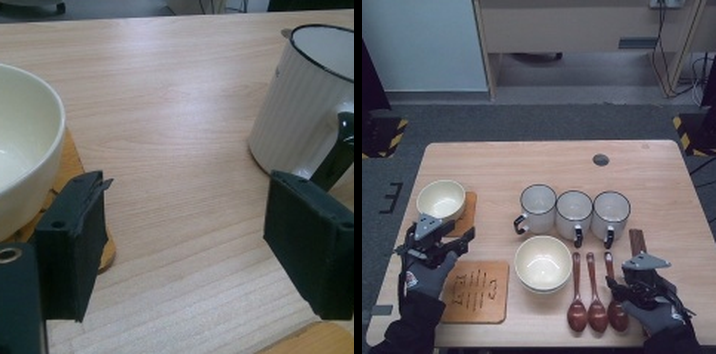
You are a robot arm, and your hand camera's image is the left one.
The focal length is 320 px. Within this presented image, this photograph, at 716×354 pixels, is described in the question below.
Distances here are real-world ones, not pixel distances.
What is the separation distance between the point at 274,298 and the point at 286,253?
0.114m

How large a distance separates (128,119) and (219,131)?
0.082 meters

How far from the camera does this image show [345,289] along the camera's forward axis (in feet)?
0.250

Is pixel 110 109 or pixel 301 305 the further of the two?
pixel 110 109

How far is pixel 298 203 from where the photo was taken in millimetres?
89

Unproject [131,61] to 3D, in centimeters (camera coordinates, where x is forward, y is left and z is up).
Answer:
(35.4, 5.1, 12.8)

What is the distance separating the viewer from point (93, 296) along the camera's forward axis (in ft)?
0.571

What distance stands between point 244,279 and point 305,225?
12.4 centimetres

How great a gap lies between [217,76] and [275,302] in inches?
9.88

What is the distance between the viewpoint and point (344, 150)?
178 millimetres

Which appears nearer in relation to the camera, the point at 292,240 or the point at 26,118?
the point at 292,240

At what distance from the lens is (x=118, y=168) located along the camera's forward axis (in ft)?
0.796

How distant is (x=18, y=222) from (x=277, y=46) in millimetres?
409

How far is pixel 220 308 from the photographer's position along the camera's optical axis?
0.184 metres

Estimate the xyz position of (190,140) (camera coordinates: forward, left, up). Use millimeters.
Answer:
(279, -11, 31)

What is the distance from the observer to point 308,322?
0.617 ft

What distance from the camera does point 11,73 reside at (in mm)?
189

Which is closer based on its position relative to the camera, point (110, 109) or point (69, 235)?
point (69, 235)

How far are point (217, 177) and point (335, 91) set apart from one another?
0.324ft

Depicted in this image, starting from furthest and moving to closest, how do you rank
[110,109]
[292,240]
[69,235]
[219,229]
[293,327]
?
[110,109] → [219,229] → [293,327] → [292,240] → [69,235]

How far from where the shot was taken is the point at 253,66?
39.4 cm

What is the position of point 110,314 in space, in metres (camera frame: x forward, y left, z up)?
(0.169, 0.035, -0.073)

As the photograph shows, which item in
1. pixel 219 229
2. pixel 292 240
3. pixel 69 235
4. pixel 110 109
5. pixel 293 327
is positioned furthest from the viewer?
pixel 110 109
